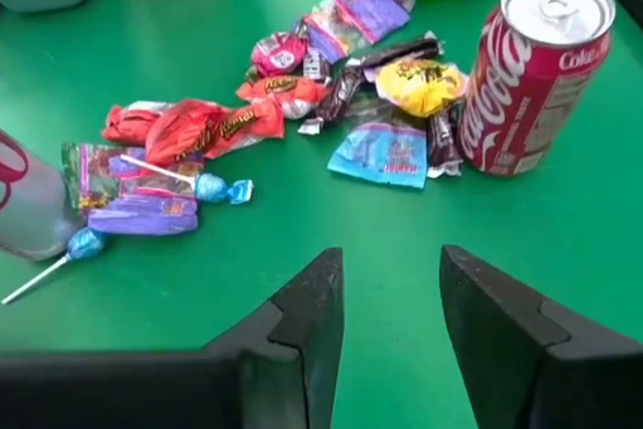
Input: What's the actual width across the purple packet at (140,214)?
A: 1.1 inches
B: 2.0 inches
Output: A
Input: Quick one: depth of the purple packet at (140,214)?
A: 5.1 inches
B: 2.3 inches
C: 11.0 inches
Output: C
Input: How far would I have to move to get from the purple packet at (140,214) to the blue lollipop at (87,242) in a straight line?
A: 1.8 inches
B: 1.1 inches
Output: A
